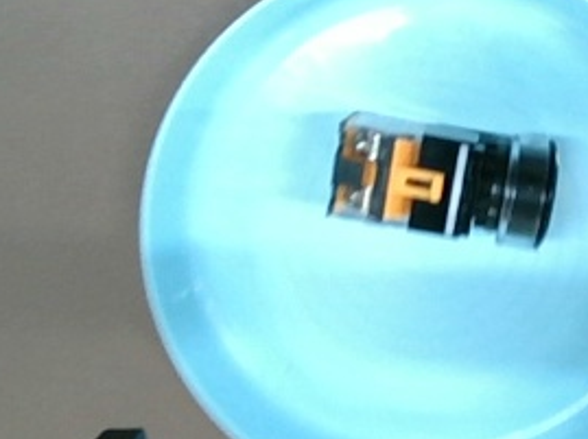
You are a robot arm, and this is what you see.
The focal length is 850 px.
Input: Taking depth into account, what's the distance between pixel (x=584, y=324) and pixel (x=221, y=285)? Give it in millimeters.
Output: 123
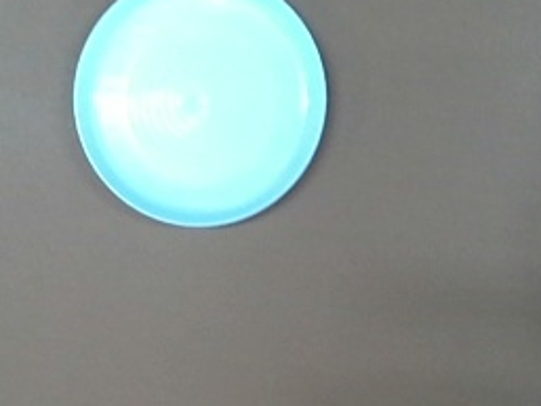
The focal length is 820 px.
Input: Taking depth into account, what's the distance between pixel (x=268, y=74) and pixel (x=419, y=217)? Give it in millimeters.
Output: 156
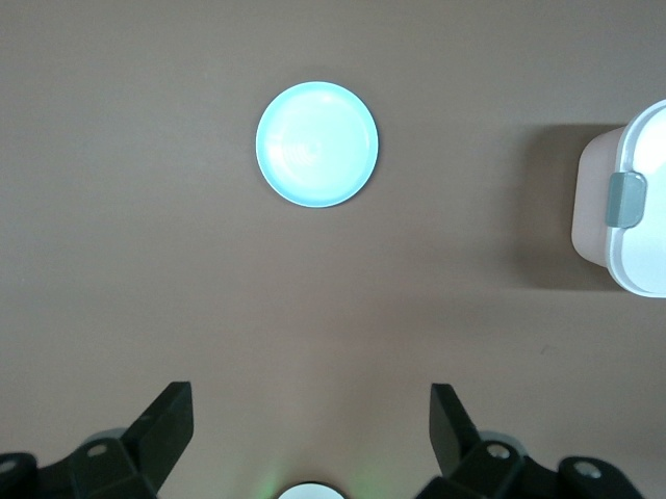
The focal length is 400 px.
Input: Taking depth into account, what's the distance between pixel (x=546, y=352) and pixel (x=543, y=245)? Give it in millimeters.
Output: 181
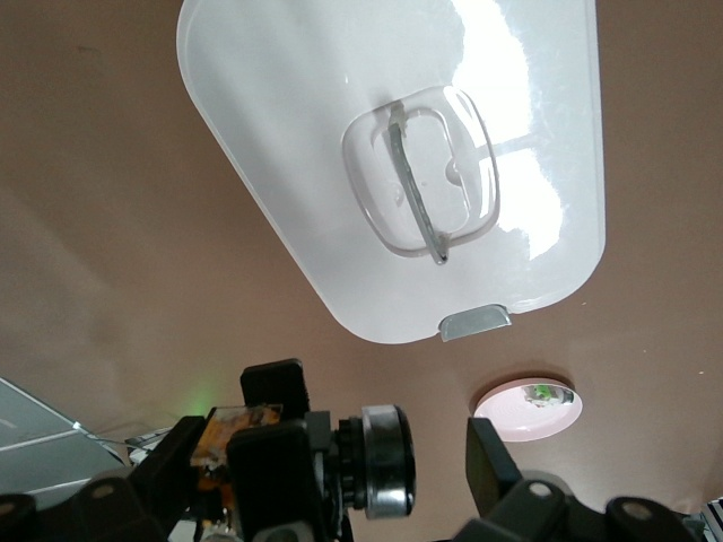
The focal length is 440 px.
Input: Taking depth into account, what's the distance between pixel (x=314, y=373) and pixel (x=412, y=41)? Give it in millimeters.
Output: 552
